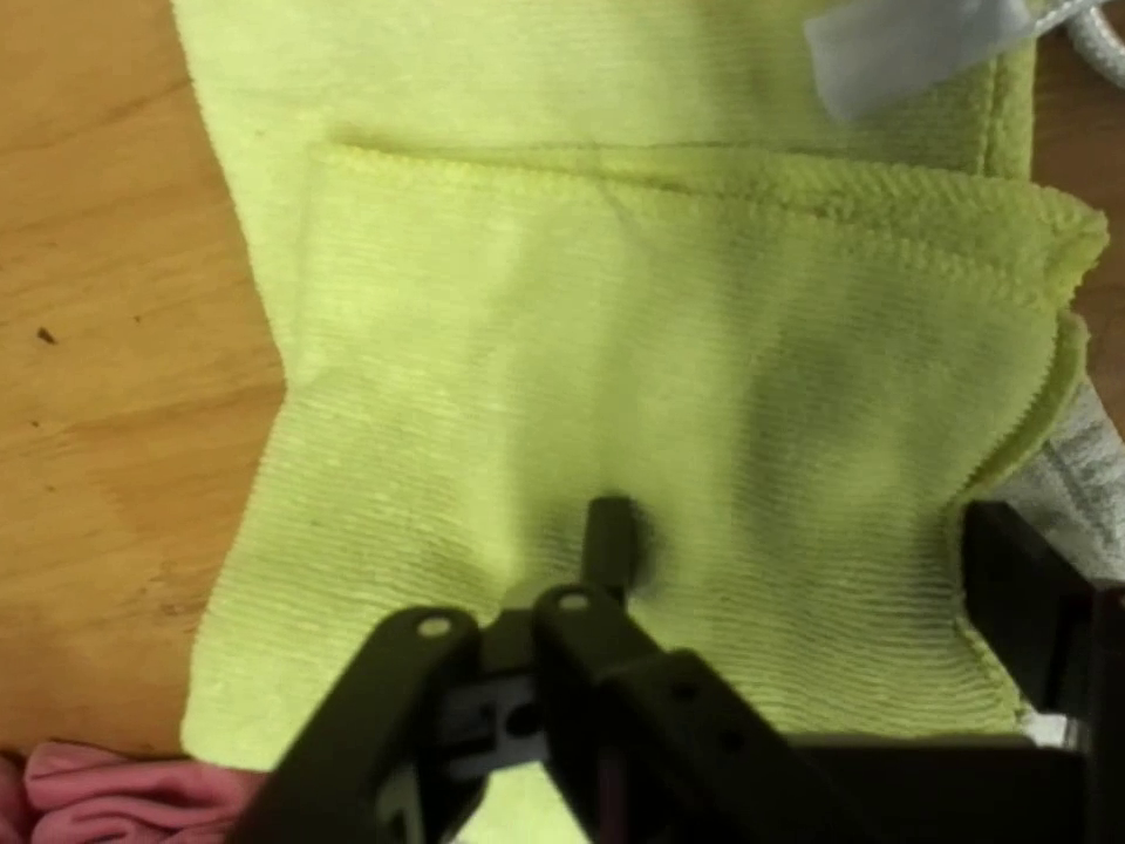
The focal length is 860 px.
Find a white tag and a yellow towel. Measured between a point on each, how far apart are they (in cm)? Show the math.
White tag: at (890, 45), depth ≈ 14.7 cm
Yellow towel: at (624, 285), depth ≈ 16.6 cm
Gap across the image ≈ 6.0 cm
Depth gap = 16.6 - 14.7 = 1.9 cm
Distance = sqrt(gap across the image^2 + depth gap^2) = sqrt(6.0^2 + 1.9^2) = 6.3 cm
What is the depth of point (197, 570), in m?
0.25
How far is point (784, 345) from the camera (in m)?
0.16
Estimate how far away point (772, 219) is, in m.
0.16
